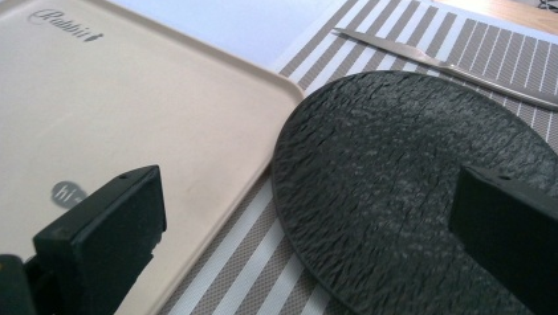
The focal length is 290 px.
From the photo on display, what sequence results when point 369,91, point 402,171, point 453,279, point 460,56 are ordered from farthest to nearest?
point 460,56 → point 369,91 → point 402,171 → point 453,279

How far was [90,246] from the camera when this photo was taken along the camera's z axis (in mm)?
58

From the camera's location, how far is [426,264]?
0.18m

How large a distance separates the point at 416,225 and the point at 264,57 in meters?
0.21

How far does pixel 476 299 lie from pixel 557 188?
0.10 metres

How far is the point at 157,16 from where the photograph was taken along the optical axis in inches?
13.24

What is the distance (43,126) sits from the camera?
0.25 meters

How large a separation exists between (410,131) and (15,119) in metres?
0.34

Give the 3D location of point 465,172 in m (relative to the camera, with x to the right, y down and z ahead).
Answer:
(0.055, 0.004, 0.085)

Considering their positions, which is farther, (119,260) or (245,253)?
(245,253)

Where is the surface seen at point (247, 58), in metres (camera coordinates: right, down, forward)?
(-0.033, -0.103, 0.298)

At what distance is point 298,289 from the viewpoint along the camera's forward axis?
183 mm

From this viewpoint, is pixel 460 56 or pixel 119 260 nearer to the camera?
pixel 119 260

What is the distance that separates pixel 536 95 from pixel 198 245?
327 millimetres

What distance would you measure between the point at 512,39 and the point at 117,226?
0.42 metres

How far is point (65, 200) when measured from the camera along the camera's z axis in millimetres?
212

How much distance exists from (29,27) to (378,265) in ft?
1.39

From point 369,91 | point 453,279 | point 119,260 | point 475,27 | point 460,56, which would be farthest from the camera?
point 475,27

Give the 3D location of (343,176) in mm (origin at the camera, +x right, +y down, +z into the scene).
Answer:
(47, 14, 210)

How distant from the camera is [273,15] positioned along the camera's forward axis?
13.39 inches

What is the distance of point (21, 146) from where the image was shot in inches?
9.29

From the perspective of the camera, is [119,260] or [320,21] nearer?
[119,260]

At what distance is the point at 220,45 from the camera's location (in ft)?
1.01
